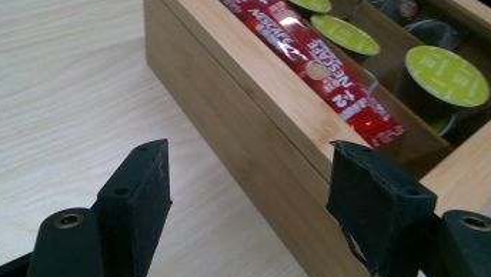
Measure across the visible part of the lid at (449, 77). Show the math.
Physical size ~ 5.3 cm
Edge pixels: (409, 53), (486, 99)
Size in the image = sqrt((486 - 409)**2 + (99 - 53)**2) = 90 px
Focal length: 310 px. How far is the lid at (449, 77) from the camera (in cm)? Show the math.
Depth = focal length * physical size / size in the image = 310 * 5.3 / 90 = 18.3 cm
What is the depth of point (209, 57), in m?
0.183
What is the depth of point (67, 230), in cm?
6.4
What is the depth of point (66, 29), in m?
0.280
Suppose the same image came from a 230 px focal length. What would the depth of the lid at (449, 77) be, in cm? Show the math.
Depth = focal length * physical size / size in the image = 230 * 5.3 / 90 = 13.5 cm
